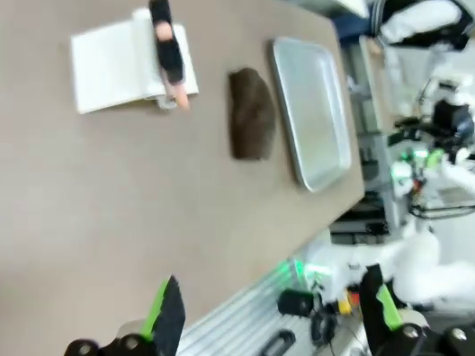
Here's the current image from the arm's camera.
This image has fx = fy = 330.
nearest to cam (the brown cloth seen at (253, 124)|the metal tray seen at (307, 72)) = brown cloth
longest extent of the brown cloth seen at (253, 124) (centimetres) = 16.3
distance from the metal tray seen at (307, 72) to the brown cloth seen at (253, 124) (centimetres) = 32.7
